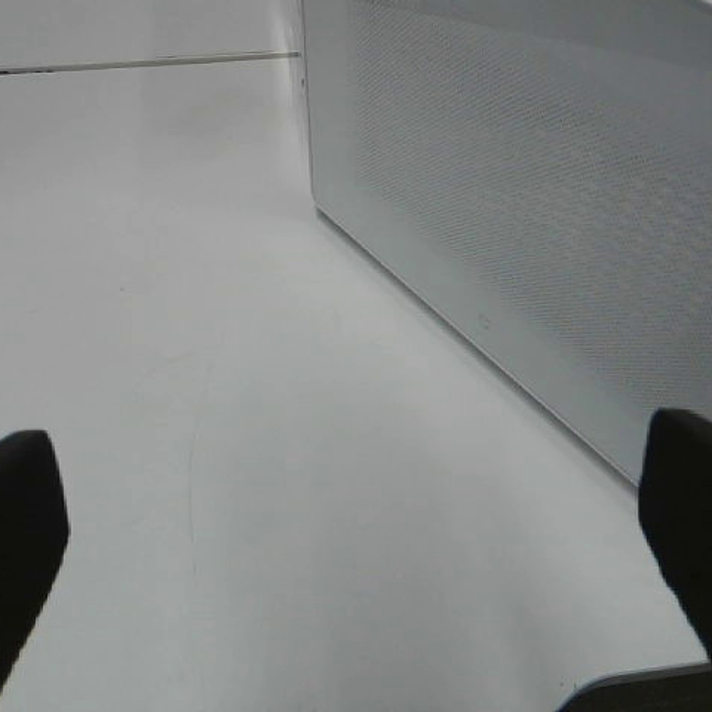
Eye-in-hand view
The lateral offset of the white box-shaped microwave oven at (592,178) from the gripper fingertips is 10.4 cm right.
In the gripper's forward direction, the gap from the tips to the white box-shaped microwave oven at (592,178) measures 21.0 cm.
